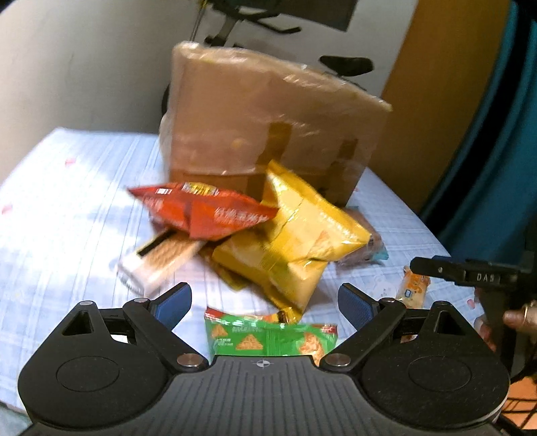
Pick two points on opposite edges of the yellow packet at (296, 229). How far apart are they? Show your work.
Physical size ≈ 11.4 cm
Edge pixels: (254, 282), (322, 197)
Size in pixels = √((322 - 254)² + (282 - 197)²) = 109 px
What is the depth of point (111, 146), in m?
0.43
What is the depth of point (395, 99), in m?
0.65
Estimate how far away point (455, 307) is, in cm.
33.6
